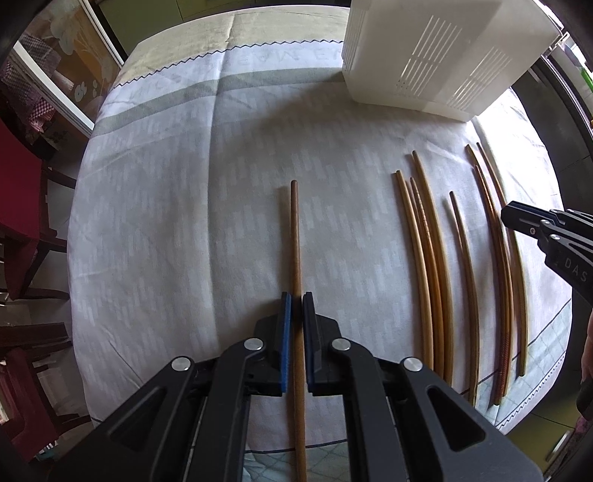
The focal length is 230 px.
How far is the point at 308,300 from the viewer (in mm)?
112

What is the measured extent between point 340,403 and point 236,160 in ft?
0.562

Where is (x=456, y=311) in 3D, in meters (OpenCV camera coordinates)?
(0.114, 0.049, 0.129)

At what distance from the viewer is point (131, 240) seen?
13.1 cm

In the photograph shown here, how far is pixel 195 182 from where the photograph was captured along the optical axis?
0.139 m

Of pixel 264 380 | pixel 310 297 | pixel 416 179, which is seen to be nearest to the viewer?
pixel 264 380

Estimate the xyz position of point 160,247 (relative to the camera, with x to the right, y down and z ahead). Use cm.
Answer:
(-8.8, 0.4, 13.1)

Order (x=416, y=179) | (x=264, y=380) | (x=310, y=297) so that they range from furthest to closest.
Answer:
(x=416, y=179)
(x=310, y=297)
(x=264, y=380)

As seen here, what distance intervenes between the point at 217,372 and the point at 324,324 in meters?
0.049

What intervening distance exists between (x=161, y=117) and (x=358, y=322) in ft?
0.699

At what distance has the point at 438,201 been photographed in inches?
5.59

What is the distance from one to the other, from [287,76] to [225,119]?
0.217ft

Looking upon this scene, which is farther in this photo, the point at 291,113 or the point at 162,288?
the point at 291,113

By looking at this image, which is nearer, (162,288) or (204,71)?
(162,288)

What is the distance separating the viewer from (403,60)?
102 mm

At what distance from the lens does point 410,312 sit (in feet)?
0.423

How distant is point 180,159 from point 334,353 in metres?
0.152

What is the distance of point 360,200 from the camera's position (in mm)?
140

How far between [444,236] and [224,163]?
159 millimetres

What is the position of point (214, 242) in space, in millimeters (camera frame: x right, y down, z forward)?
(-49, 1, 133)

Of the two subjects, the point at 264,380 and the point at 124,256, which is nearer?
the point at 264,380

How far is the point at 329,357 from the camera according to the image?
7.5 cm

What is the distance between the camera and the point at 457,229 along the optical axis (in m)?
0.139
